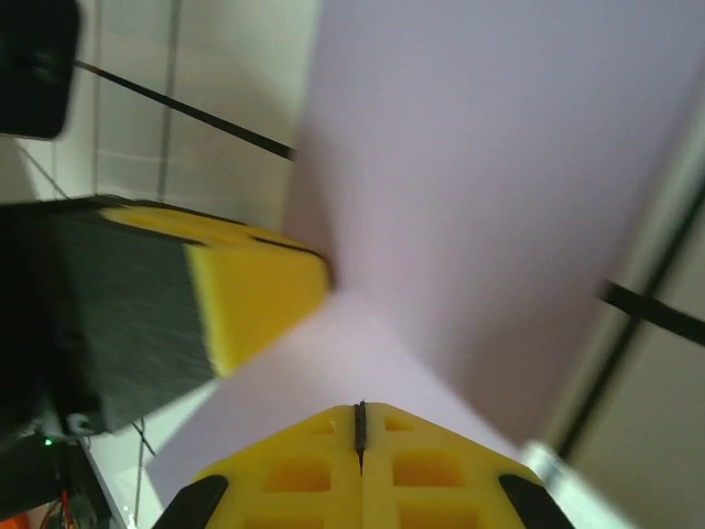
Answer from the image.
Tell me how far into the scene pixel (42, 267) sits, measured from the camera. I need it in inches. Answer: roughly 4.2 inches
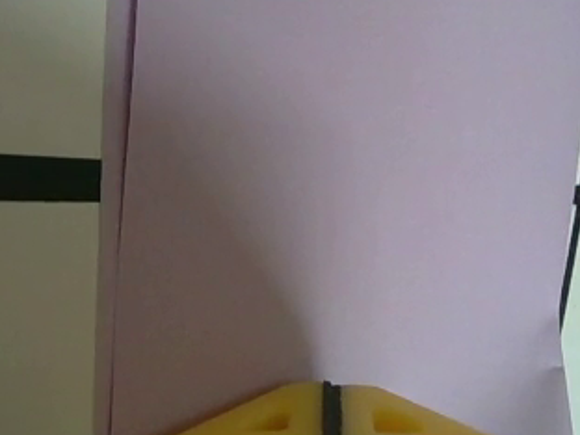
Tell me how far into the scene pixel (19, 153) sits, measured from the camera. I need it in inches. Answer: roughly 2.5 inches
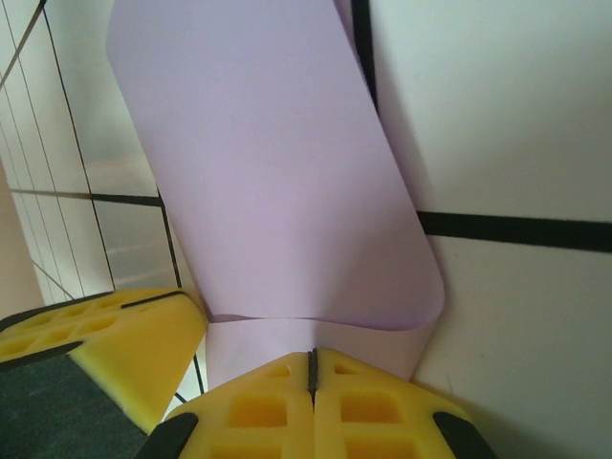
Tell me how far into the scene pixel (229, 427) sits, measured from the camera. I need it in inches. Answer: roughly 2.4 inches
